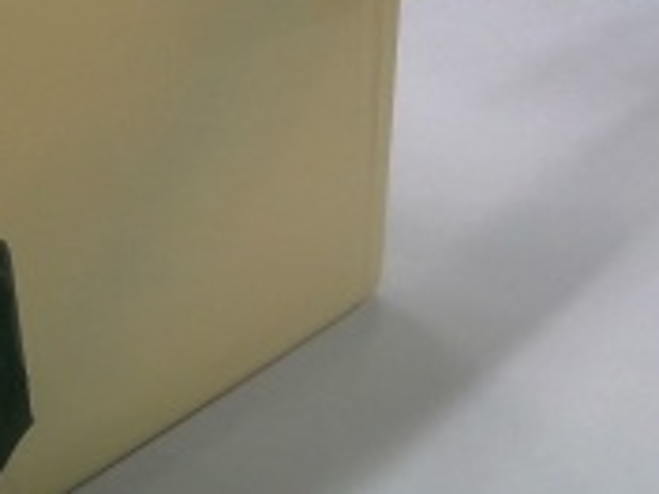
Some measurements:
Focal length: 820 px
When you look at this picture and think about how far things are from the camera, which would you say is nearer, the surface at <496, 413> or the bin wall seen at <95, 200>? The bin wall seen at <95, 200>
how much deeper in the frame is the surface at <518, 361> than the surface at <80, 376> 61 millimeters
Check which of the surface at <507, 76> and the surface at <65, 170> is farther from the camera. The surface at <507, 76>
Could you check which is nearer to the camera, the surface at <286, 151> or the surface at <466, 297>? The surface at <286, 151>
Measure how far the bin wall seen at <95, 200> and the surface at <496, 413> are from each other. 131 millimeters
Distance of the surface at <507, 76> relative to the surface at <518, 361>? 256 millimeters
